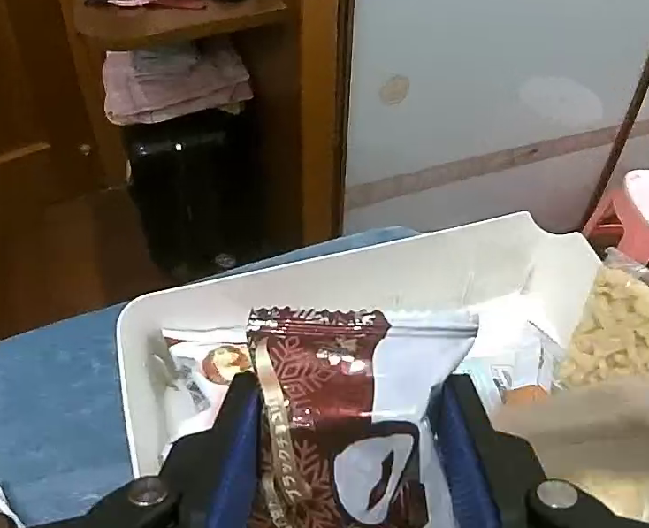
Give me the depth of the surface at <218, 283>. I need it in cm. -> Roughly 32.5 centimetres.
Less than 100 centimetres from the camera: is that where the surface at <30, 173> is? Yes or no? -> No.
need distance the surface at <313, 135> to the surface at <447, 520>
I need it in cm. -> I get 73.9 centimetres.
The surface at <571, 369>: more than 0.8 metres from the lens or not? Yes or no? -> No.
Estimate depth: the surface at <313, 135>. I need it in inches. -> The surface at <313, 135> sits about 31.4 inches away.
